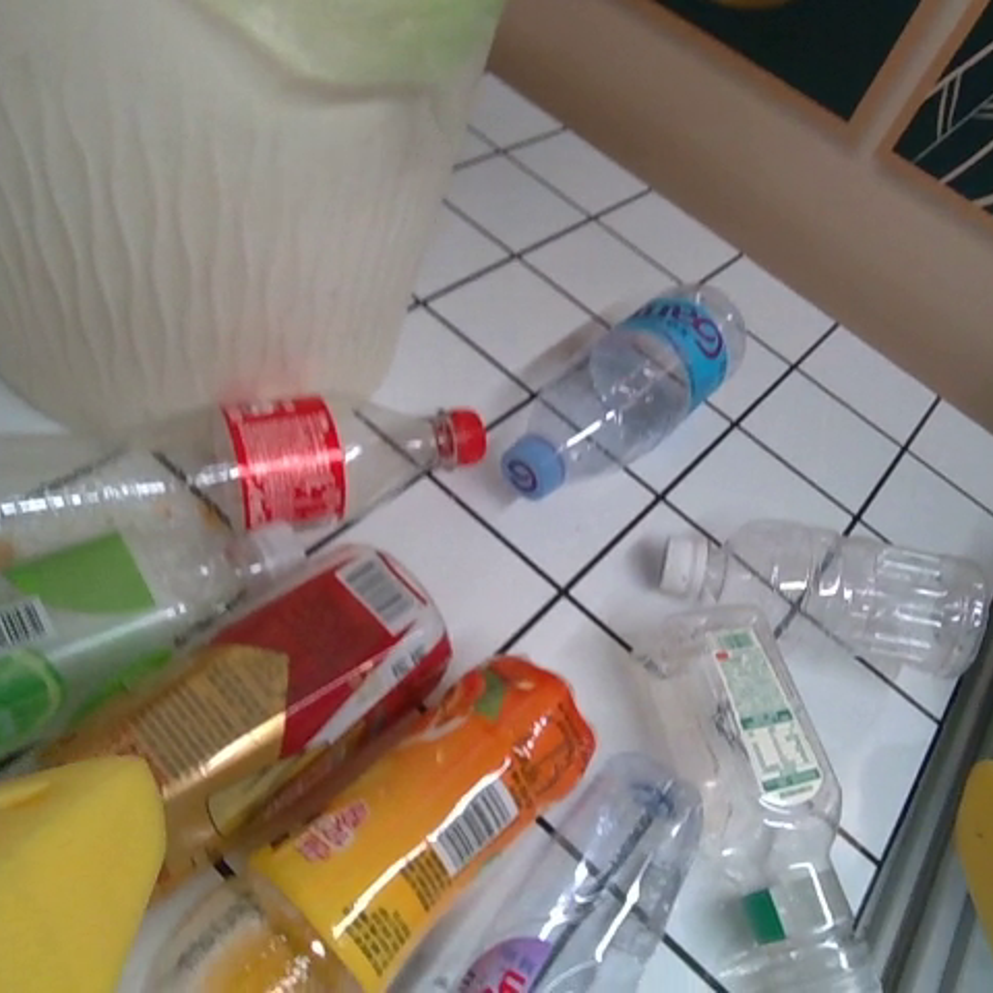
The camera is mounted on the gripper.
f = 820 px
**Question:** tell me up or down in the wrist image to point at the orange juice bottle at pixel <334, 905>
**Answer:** It has to go down to point at the orange juice bottle at pixel <334, 905>.

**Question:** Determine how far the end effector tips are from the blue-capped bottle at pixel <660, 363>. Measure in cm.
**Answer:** Something like 39.0 cm.

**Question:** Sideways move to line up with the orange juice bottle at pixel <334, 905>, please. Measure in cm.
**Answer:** 6.8 cm to the left or so.

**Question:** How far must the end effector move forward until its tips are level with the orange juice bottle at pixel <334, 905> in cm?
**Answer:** Something like 10.1 cm.

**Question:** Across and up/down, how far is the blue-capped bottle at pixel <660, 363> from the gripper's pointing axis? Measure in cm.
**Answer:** Aligning the claw with the blue-capped bottle at pixel <660, 363> in the gripper's own frame takes 6.0 cm to the right and 6.3 cm down.

